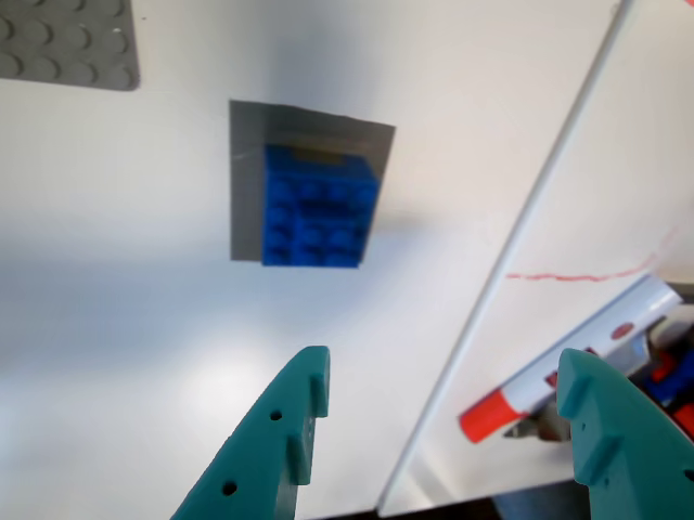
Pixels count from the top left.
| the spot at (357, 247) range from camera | 10.8 cm. |
